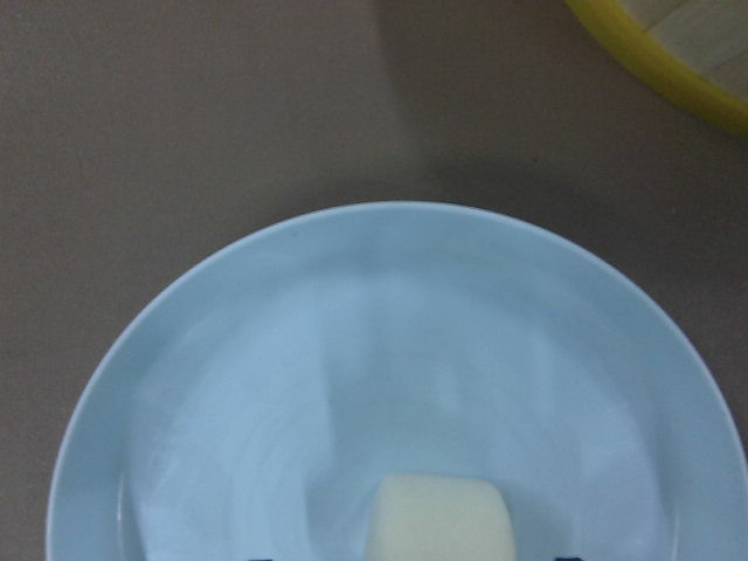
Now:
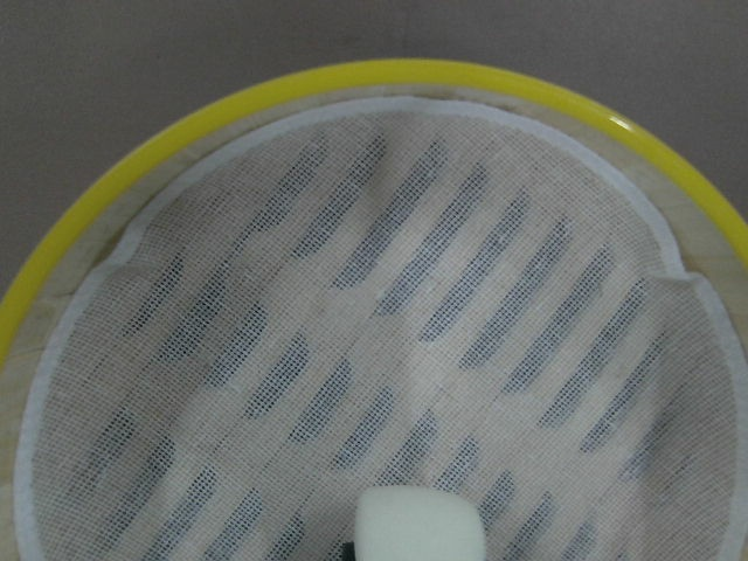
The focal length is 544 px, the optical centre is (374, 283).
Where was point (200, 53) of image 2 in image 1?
out of view
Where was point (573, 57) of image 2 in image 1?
out of view
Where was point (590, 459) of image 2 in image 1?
out of view
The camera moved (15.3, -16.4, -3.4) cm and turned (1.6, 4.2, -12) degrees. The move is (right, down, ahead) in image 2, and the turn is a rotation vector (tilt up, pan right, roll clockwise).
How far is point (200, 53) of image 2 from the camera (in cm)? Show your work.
In image 1: out of view, so can't triangulate
Depth: about 18.5 cm
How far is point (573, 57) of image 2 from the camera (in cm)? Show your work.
In image 1: out of view, so can't triangulate
Depth: about 19.3 cm
